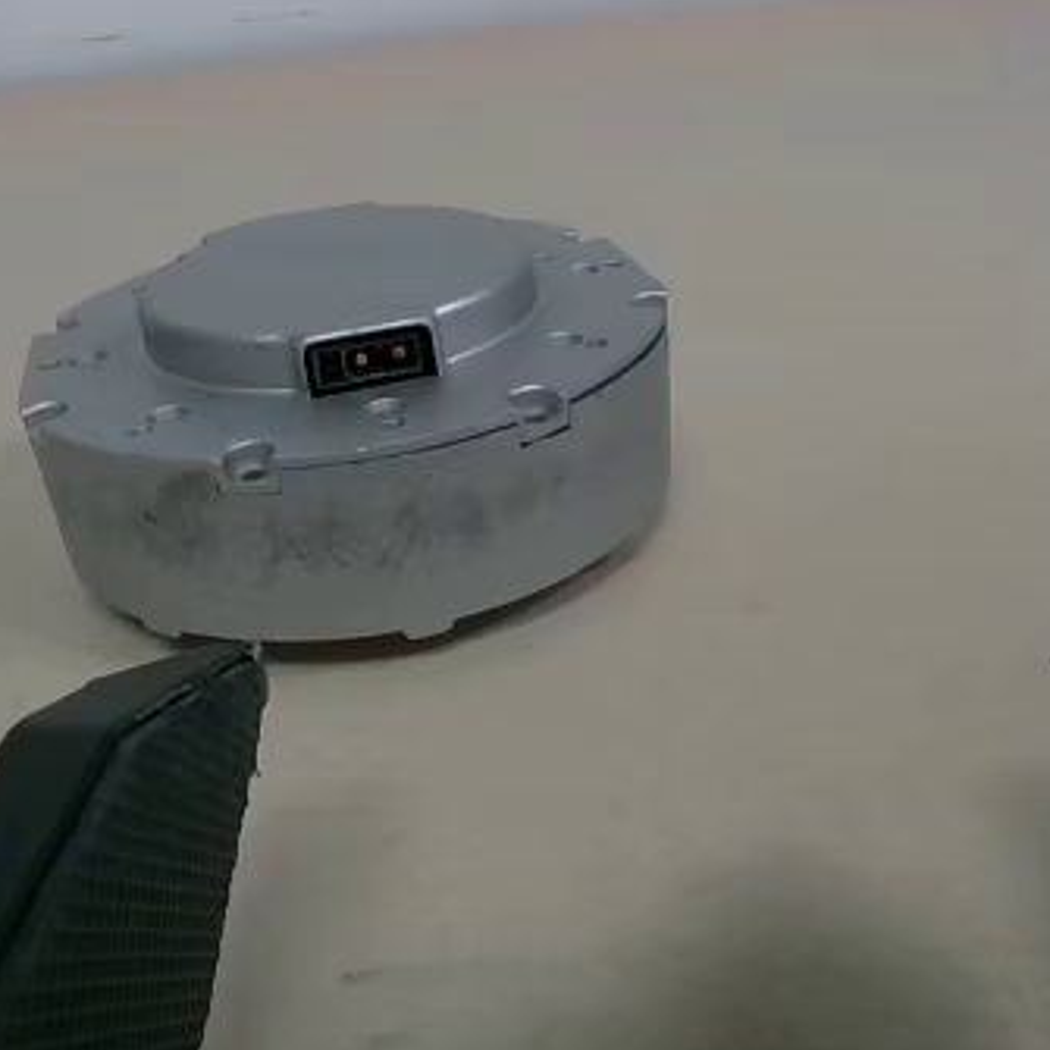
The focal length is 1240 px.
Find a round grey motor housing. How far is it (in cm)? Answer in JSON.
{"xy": [349, 525], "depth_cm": 14.4}
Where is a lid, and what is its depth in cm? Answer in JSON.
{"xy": [349, 324], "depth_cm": 14.9}
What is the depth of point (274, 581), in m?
0.15
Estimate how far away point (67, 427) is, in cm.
14.7
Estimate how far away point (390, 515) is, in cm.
14.4
